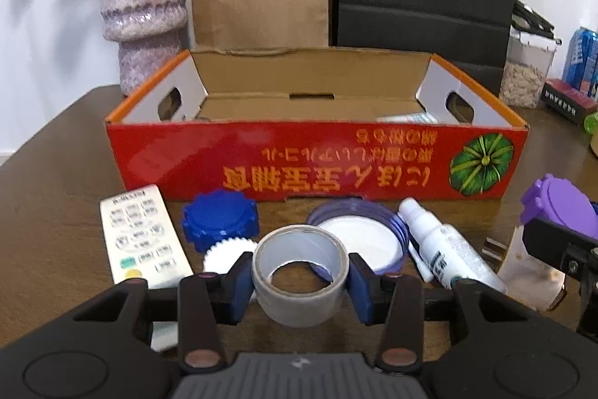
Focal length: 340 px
[request] If a point cloud filter discards everything beyond a cutoff distance, which of the purple lid at pixel [552, 199] or the white remote could survive while the other is cut? Return JSON.
[reply] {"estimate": "the purple lid"}
[request] Consider two claims. First: the white remote is farther from the lens than the purple lid at pixel [552, 199]. Second: the purple lid at pixel [552, 199] is farther from the lens than the white remote. Which one is correct, the second claim or the first claim? Return JSON.
[reply] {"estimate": "the first claim"}
[request] To push the purple lid at pixel [552, 199] off the farther of the photo's left and right edges, which side of it do I poke, right or left? Return JSON.
[reply] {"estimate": "right"}
[request] If the wrist camera were rolled a half turn about its viewing axis before the shot, which side of the white remote would the purple lid at pixel [552, 199] appear on, left or right? Return JSON.
[reply] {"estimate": "left"}
[request] If I drag the grey tape roll straight toward the white remote, which way does it move in the image, right or left? Return JSON.
[reply] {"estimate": "left"}
